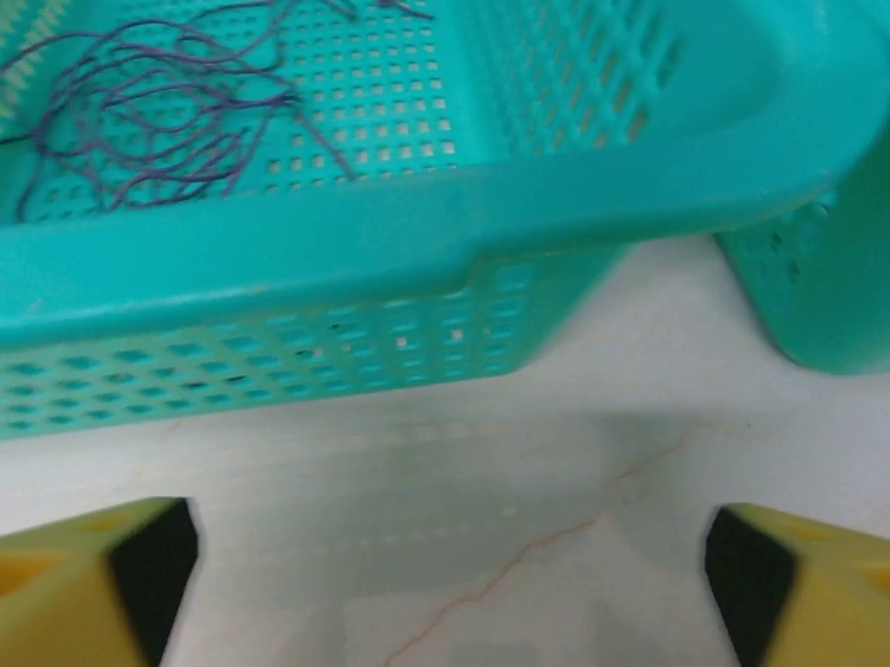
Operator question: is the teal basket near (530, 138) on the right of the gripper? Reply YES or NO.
YES
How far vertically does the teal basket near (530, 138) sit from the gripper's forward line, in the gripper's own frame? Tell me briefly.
Approximately 5 centimeters up.
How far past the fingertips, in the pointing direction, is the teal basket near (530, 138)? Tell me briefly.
12 centimeters or so.
